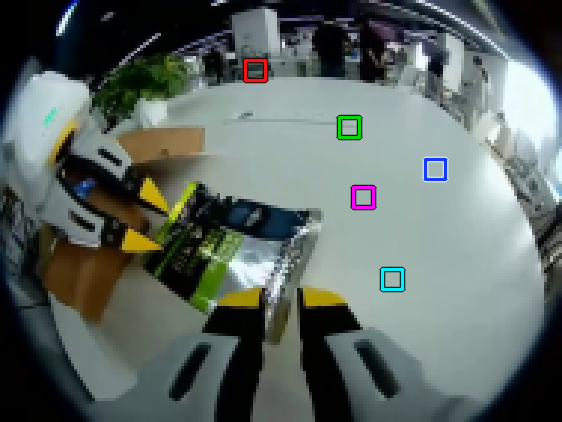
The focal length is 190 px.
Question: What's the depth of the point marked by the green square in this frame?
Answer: approximately 304 mm

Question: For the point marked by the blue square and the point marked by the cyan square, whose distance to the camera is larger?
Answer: the point marked by the blue square

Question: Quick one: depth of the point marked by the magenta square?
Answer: approximately 186 mm

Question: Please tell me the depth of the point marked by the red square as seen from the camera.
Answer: approximately 2458 mm

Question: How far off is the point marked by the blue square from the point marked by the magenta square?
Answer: approximately 158 mm

